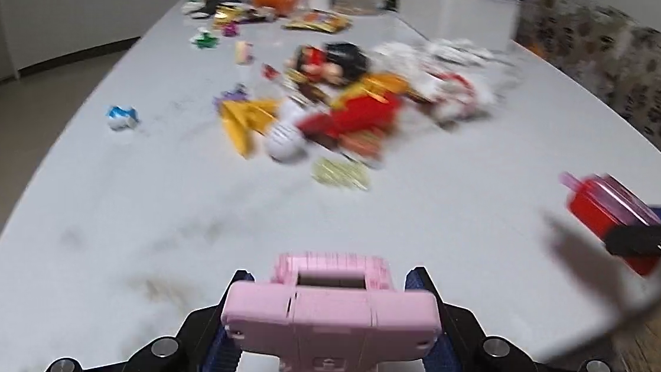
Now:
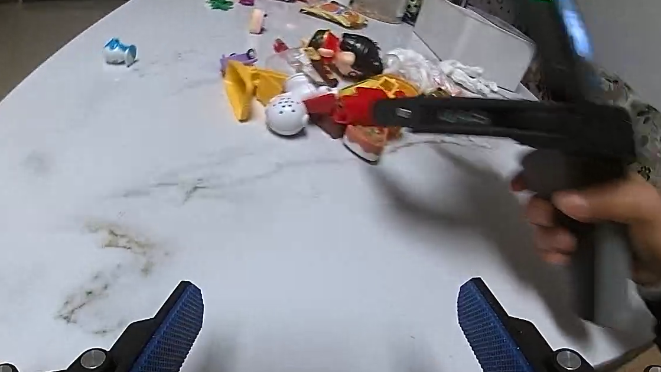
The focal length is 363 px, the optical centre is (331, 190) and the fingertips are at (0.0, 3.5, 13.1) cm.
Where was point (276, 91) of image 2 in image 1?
[271, 121]
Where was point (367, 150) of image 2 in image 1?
[366, 156]
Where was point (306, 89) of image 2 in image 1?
[297, 113]
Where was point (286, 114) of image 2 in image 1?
[283, 142]
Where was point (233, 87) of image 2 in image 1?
[231, 125]
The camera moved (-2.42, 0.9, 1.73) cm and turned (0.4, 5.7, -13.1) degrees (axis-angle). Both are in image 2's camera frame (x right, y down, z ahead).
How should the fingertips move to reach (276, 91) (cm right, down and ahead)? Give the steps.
In image 1: (271, 121)
Lens distortion: small
With the camera's turn undone = (271, 121) rotated by (-0.4, -5.7, 13.1) degrees = (251, 106)
Disparity in x = 251 − 276 = -25 px
Pixels from centre = 251 − 331 = -80 px
Depth = (focal length × move right − pixels from centre × move ahead) ÷ disparity = (363 × (-2.42) − (-80) × 1.73) ÷ (-25) = (-878.46 − (-138.4)) ÷ (-25) = -740.06 ÷ (-25) = 29.6 cm
Right of the camera ≈ -4.6 cm
Down from the camera ≈ -8.3 cm
Offset = (right, down, depth) − fingertips = (-4.6, -8.3, 29.6) − (0.0, 3.5, 13.1) = (-4.6, -11.8, 16.5) cm
Between the fingers? no
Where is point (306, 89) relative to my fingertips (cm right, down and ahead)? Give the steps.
In image 1: (297, 113)
Lens distortion: small
With the camera's turn undone = (297, 113) rotated by (-0.4, -5.7, 13.1) degrees = (279, 105)
Disparity in x = 279 − 306 = -27 px
Pixels from centre = 279 − 331 = -52 px
Depth = (focal length × move right − pixels from centre × move ahead) ÷ disparity = (363 × (-2.42) − (-52) × 1.73) ÷ (-27) = (-878.46 − (-89.96)) ÷ (-27) = -788.5 ÷ (-27) = 29.2 cm
Right of the camera ≈ -2.1 cm
Down from the camera ≈ -8.4 cm
Offset = (right, down, depth) − fingertips = (-2.1, -8.4, 29.2) − (0.0, 3.5, 13.1) = (-2.1, -11.9, 16.1) cm
Between the fingers? no
